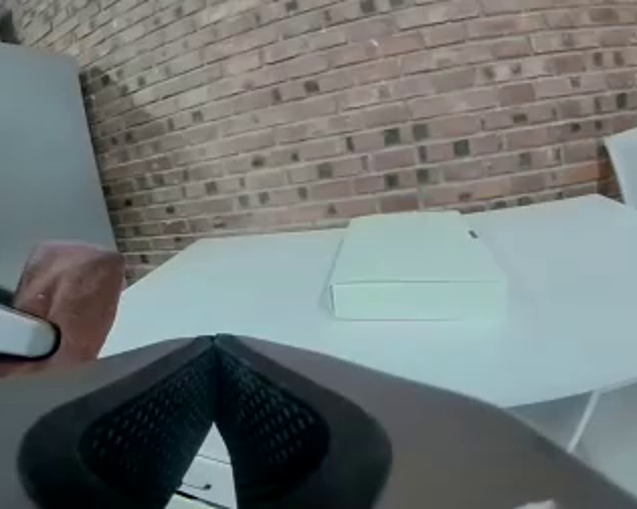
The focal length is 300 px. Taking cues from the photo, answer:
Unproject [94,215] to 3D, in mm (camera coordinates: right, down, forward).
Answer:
(-746, -108, 836)

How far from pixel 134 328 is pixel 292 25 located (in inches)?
32.91

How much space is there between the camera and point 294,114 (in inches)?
31.07

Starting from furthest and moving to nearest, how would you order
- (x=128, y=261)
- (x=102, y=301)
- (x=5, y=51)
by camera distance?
(x=128, y=261)
(x=5, y=51)
(x=102, y=301)

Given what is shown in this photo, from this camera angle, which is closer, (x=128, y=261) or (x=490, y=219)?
(x=490, y=219)

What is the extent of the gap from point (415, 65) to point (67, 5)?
129.5 cm

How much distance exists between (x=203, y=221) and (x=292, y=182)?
32.9 centimetres

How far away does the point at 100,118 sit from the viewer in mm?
835

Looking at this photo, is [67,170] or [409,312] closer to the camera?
[409,312]

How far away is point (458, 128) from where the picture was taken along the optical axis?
767mm

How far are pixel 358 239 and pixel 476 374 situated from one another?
0.332 metres

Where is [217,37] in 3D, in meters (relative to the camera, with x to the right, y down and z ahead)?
(-0.262, -0.631, 0.709)

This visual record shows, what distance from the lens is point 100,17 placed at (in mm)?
677

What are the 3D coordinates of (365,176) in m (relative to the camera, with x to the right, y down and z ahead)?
(0.133, -0.208, 0.843)

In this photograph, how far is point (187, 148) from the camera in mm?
856

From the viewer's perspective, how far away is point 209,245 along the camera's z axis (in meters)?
0.909

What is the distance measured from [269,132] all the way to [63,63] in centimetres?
77.7

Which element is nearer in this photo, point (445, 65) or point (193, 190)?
point (445, 65)

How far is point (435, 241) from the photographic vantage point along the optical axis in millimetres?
548

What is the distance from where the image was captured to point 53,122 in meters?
0.640

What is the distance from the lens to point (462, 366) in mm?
363

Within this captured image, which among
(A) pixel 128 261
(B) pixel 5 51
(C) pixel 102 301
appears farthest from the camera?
(A) pixel 128 261

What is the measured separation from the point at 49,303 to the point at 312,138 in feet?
2.520
